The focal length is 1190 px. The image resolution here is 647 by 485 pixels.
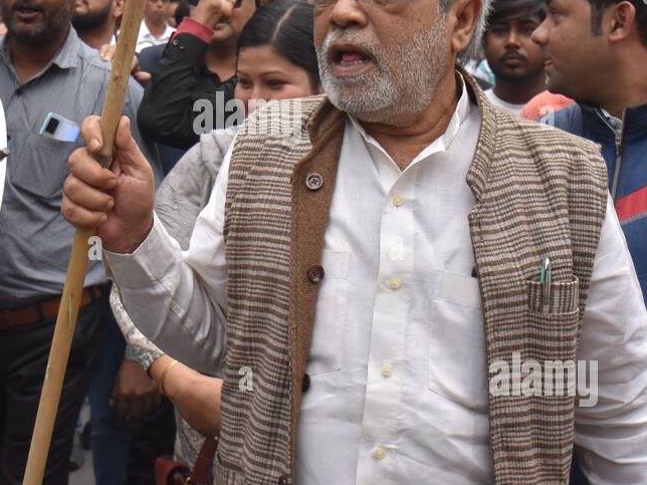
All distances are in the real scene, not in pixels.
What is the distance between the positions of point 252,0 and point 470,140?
301 centimetres

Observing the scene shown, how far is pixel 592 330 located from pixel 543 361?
0.20 metres

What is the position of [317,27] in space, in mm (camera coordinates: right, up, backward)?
(-10, 401, -2203)

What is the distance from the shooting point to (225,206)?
2.15 metres

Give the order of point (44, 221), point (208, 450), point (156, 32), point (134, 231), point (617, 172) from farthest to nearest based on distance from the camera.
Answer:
1. point (156, 32)
2. point (44, 221)
3. point (617, 172)
4. point (208, 450)
5. point (134, 231)

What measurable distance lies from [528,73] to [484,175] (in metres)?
2.90

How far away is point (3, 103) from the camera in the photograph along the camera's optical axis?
150 inches

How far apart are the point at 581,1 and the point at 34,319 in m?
1.87

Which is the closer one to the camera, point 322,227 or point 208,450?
point 322,227

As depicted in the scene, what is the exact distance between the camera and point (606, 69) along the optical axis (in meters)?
3.08

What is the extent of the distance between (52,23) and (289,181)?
2.03 meters

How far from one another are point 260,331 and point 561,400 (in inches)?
20.6

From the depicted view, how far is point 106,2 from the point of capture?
19.1 feet

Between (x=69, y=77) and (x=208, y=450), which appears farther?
(x=69, y=77)

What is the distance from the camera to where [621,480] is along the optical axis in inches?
90.4

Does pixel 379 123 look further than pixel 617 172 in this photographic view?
No

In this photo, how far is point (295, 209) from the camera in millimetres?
2094

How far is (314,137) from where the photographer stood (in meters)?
2.17

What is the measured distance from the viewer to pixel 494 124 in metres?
2.20

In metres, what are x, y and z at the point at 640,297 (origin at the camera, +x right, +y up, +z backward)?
(0.57, -0.10, -2.22)

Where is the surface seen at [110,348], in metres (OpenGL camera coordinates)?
(-0.90, -0.45, -5.03)

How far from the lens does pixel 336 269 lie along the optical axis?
211 cm

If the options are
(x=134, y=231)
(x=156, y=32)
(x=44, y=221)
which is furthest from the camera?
(x=156, y=32)
